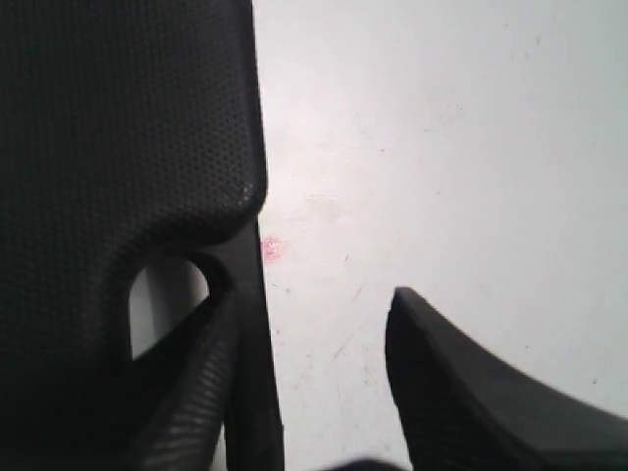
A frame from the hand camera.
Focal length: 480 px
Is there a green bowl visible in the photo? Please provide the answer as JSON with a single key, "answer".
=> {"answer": "no"}
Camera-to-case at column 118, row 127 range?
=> Around 11.2 cm.
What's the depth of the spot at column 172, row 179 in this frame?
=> 11.6 cm or so.
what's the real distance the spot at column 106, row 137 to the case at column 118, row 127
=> About 0.4 cm apart.
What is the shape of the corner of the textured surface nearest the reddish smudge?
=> Rounded.
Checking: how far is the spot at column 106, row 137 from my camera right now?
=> Close to 11.0 cm.
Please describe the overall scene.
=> A black object with a textured surface, resembling a case, occupies the left side of the view and rests on a pale, marked surface. A small reddish smudge lies on that surface beside the object's edge. Two blurred, dark gripper fingers extend into the view from the bottom.
